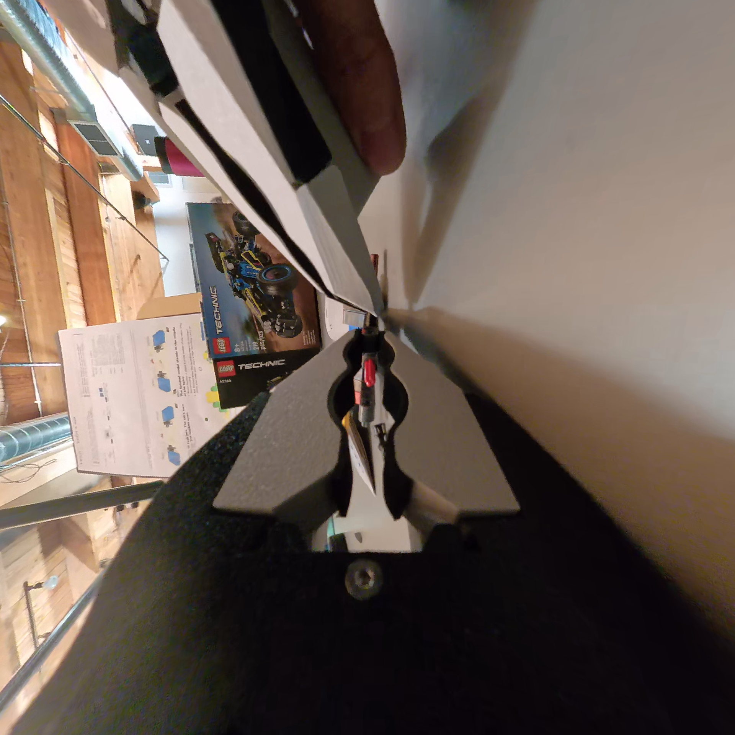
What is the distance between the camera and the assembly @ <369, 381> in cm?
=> Approx. 14.2 cm.
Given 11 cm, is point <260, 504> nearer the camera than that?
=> Yes.
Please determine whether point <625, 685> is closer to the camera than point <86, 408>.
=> Yes.
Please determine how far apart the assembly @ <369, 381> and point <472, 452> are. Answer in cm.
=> Approx. 7.1 cm.
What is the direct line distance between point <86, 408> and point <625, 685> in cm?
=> Approx. 80.8 cm.
